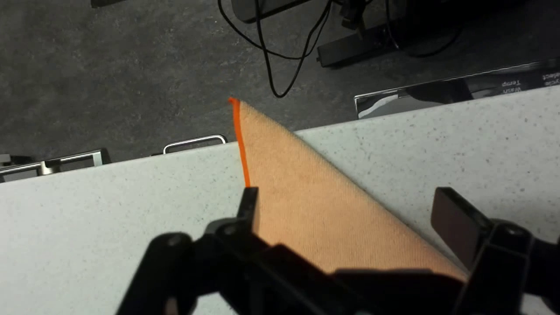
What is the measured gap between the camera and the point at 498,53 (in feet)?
3.224

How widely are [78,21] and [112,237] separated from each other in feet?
5.650

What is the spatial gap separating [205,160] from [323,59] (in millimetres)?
901

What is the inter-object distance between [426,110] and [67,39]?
1985mm

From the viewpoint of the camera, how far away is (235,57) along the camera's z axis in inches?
51.95

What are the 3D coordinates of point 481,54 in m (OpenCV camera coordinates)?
(0.623, -0.321, 0.999)

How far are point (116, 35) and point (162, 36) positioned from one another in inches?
11.18

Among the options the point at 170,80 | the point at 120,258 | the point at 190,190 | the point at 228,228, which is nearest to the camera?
the point at 228,228

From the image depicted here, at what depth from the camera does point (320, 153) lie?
27.9cm

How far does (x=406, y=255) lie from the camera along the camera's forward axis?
25.4 cm

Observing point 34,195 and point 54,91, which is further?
point 54,91

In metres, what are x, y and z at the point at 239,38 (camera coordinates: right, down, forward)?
(-0.170, -0.488, 1.308)

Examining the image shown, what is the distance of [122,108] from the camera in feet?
5.140

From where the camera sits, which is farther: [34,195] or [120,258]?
[34,195]

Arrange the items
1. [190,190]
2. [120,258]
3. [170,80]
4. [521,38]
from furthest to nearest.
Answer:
[170,80]
[521,38]
[120,258]
[190,190]

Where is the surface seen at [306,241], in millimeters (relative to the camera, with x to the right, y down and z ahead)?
(23, 75, 289)

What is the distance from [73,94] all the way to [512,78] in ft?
6.334

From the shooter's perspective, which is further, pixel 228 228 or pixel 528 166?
pixel 528 166

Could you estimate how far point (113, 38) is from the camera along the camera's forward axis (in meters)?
1.567

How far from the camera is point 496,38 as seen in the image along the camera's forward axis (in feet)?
3.224

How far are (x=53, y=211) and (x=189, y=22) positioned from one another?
1.189 metres

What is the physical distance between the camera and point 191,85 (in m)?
1.411

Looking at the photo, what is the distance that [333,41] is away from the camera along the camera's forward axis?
43.07 inches
